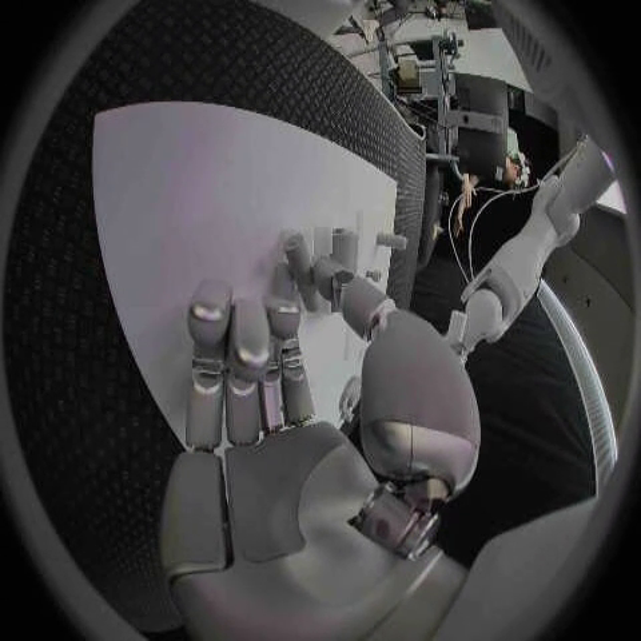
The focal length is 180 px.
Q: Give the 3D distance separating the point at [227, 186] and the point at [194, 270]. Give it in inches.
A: around 1.8 inches
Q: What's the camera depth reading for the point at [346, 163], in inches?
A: around 6.5 inches
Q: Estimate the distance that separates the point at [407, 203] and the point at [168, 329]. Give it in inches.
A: around 19.5 inches
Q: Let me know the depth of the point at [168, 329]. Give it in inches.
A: around 3.2 inches
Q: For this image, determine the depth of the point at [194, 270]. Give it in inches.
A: around 3.4 inches
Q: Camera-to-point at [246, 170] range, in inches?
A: around 3.7 inches
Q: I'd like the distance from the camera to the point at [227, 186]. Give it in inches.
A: around 3.5 inches
